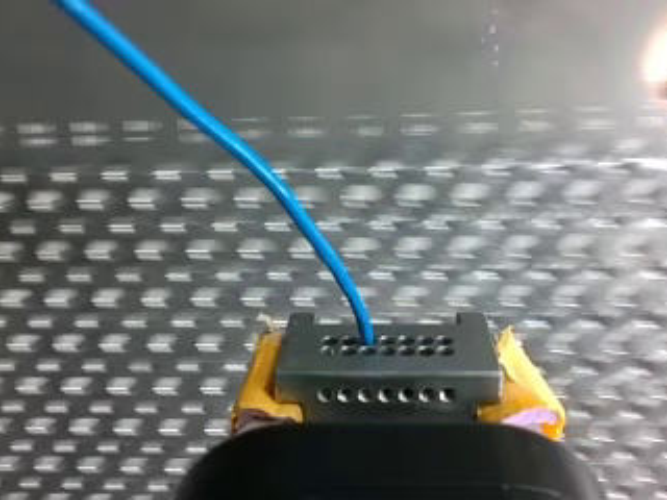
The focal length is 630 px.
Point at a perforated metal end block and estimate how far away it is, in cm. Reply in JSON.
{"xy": [420, 378], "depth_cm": 11.1}
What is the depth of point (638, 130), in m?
0.215
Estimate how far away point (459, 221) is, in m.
0.231
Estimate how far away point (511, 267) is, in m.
0.235
